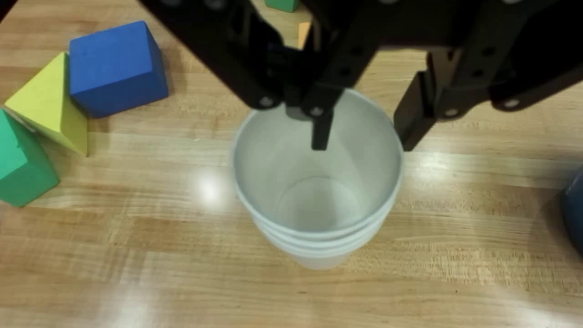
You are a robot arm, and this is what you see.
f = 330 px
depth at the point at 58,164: 28.6 cm
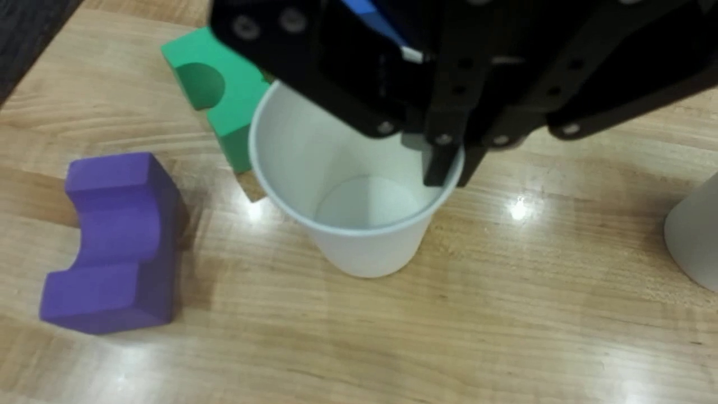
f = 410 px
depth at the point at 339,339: 22.4 cm
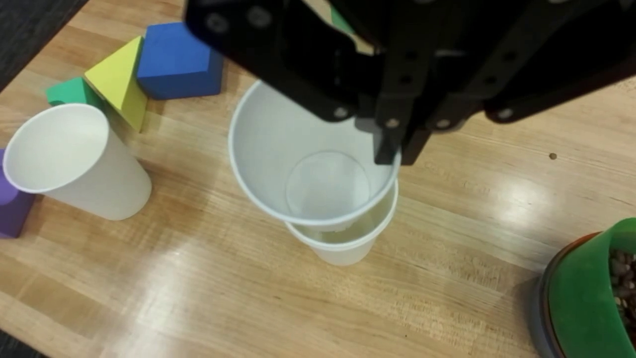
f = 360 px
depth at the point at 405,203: 35.4 cm
